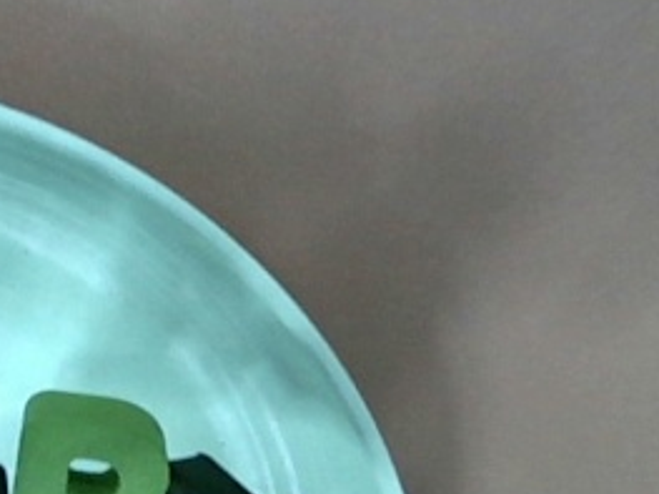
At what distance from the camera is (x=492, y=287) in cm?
17.6

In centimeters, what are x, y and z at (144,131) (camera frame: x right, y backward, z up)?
(-3.1, -16.2, 2.0)

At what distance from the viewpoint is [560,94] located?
16.7cm

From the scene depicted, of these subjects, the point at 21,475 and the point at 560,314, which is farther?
the point at 560,314

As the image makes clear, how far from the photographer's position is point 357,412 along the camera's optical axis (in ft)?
0.530

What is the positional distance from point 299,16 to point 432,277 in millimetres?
51

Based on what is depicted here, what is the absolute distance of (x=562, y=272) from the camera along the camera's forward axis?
0.177m

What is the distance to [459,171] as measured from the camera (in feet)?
0.557

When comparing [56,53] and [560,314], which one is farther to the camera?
[560,314]

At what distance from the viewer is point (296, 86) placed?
0.534ft

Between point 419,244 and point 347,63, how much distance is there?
0.111 ft

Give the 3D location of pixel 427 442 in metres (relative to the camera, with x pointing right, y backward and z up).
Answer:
(0.017, -0.184, -0.034)

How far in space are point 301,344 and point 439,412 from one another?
33mm

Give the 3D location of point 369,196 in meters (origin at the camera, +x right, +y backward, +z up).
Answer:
(0.006, -0.170, 0.009)

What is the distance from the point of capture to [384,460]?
0.534ft

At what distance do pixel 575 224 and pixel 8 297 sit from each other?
0.098 m

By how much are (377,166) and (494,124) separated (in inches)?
0.81

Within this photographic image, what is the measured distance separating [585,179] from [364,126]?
0.038 meters

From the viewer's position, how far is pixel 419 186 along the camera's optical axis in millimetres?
170

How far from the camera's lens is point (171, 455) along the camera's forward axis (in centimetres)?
17.6
